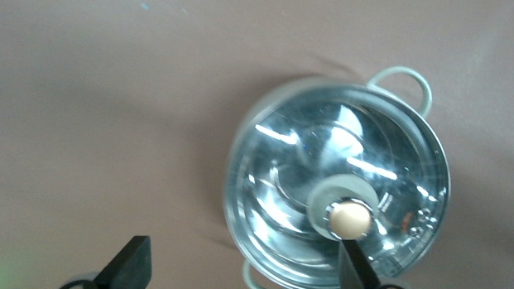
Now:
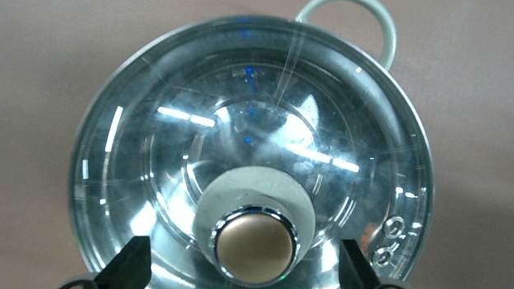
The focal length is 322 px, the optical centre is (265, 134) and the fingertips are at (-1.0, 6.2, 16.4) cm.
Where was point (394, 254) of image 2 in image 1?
[422, 232]
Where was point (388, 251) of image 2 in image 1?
[419, 229]
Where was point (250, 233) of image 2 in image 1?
[348, 212]
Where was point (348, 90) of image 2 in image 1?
[394, 125]
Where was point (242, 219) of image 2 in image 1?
[345, 205]
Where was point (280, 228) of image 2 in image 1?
[364, 210]
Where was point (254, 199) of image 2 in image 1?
[349, 194]
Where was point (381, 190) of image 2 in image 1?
[414, 192]
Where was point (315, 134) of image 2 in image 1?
[366, 150]
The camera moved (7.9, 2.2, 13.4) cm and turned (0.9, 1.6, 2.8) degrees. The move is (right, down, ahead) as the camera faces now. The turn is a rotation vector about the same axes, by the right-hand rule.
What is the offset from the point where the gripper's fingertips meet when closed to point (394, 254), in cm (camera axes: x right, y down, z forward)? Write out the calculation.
In image 1: (422, 232)
Lens distortion: small
With the camera's turn undone = (422, 232) rotated by (-0.9, -1.6, -2.8) degrees = (416, 229)
Disparity in y = 229 - 254 = -25 px
Pixels from centre = 229 - 134 = 95 px
Depth = (focal length * move down - pixels from centre * move ahead) / disparity = (322 * 2.2 - 95 * 13.4) / (-25) = (708.4 - 1273) / (-25) = -564.6 / (-25) = 22.6 cm
Right of the camera = (x - centre x) * depth / focal length = (394 - 265) * 22.6 / 322 = 9.1 cm
Down from the camera = (y - centre y) * depth / focal length = (254 - 134) * 22.6 / 322 = 8.4 cm
Offset = (right, down, depth) - fingertips = (9.1, 8.4, 22.6) - (-1.0, 6.2, 16.4) = (10.1, 2.2, 6.2) cm
Would the fingertips close on that exact spot? no
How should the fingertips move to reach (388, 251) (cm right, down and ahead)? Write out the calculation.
In image 1: (419, 229)
Lens distortion: small
With the camera's turn undone = (419, 229) rotated by (-0.9, -1.6, -2.8) degrees = (413, 226)
Disparity in x = 413 - 388 = 25 px
Pixels from centre = 413 - 265 = 148 px
Depth = (focal length * move right - pixels from centre * move ahead) / disparity = (322 * 7.9 - 148 * 13.4) / 25 = (2543.8 - 1983.2) / 25 = 560.6 / 25 = 22.4 cm
Right of the camera = (x - centre x) * depth / focal length = (388 - 265) * 22.4 / 322 = 8.6 cm
Down from the camera = (y - centre y) * depth / focal length = (251 - 134) * 22.4 / 322 = 8.1 cm
Offset = (right, down, depth) - fingertips = (8.6, 8.1, 22.4) - (-1.0, 6.2, 16.4) = (9.6, 1.9, 6.0) cm
Would the fingertips close on that exact spot? no
